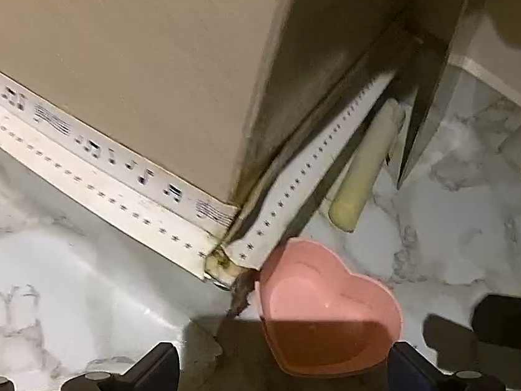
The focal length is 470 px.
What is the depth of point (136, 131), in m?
0.16
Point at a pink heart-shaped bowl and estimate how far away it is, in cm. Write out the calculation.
Pixel: (328, 320)
Endpoints: (285, 371), (351, 272)
Size in the image = sqrt((351 - 285)^2 + (371 - 272)^2) = 119 px
True size: about 5.9 cm
Depth = focal length * true size / size in the image = 470 * 5.9 / 119 = 23.3 cm
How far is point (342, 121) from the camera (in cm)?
23.2
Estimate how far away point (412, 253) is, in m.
0.27
